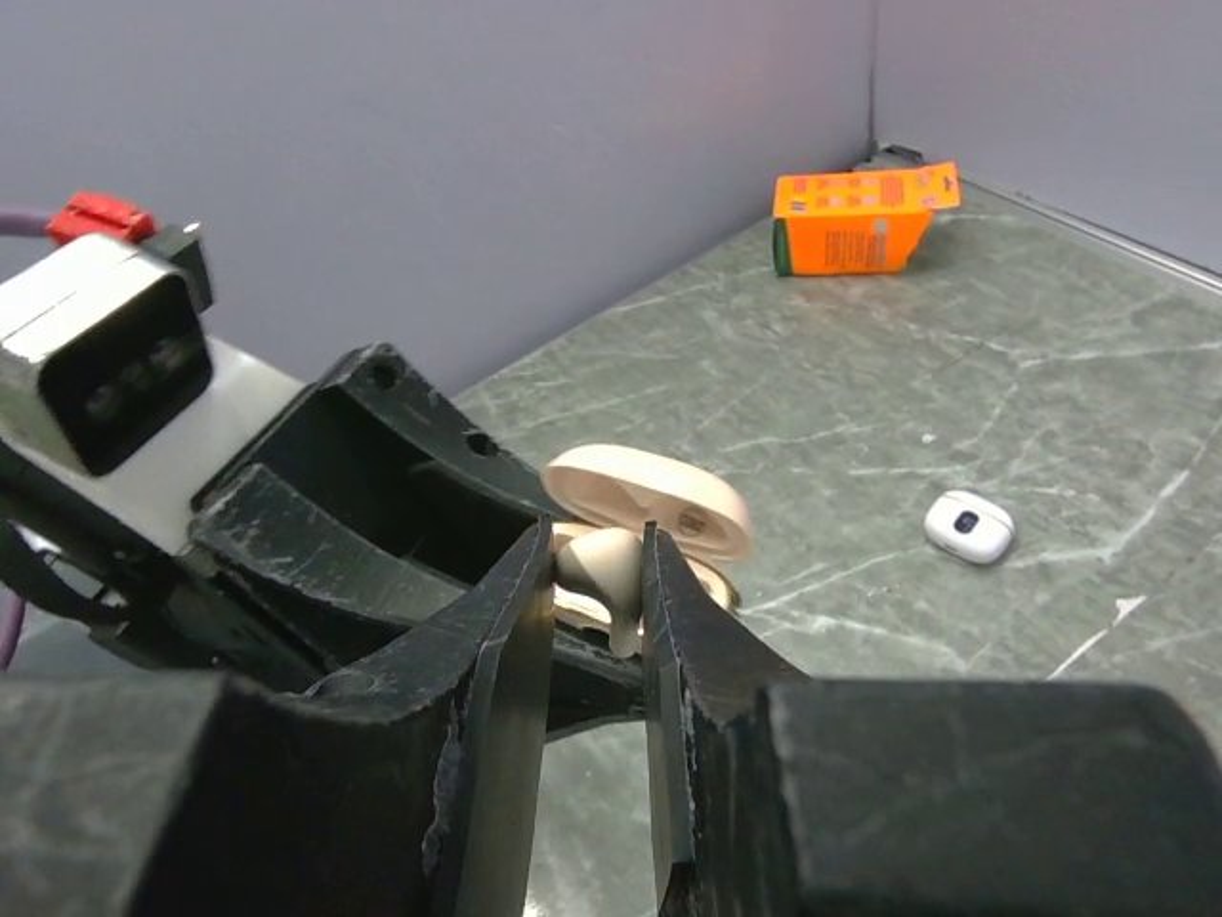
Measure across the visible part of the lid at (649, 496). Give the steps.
Actual span ≈ 5.0 cm
Endpoints: (551, 464), (749, 529)
Span in pixels = √((749 - 551)² + (529 - 464)²) = 208 px
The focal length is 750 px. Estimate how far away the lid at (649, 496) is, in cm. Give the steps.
Depth = focal length × actual span / span in pixels = 750 × 5.0 / 208 = 18.0 cm
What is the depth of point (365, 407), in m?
0.20
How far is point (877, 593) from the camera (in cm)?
51.0
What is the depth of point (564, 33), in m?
0.62
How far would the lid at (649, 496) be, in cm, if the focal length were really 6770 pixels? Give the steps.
Depth = focal length × actual span / span in pixels = 6770 × 5.0 / 208 = 162.7 cm
